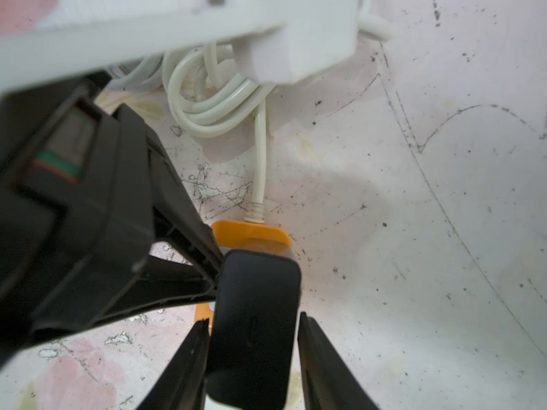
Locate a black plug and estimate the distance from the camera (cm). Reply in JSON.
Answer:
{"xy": [253, 327], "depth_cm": 8.3}

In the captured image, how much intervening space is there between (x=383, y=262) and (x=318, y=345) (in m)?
0.099

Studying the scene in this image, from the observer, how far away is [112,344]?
159 mm

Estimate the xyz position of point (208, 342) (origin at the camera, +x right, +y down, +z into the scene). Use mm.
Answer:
(-24, 47, 85)

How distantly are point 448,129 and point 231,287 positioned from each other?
0.169 meters

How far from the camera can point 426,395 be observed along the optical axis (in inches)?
6.05

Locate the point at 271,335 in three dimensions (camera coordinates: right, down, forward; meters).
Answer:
(-0.001, 0.043, 0.083)

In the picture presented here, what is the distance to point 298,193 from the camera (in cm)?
16.3

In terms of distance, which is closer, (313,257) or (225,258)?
(225,258)

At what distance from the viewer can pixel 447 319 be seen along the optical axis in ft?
0.513

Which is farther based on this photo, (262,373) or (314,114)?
(314,114)

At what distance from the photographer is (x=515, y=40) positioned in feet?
0.544

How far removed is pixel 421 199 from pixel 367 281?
0.061 metres

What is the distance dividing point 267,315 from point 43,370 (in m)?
0.200

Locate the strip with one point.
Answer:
(250, 231)

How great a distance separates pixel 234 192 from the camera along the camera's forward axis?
0.538 feet

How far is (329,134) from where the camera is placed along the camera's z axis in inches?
6.49

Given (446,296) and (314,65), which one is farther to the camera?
(446,296)

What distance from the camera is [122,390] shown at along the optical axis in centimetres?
15.7
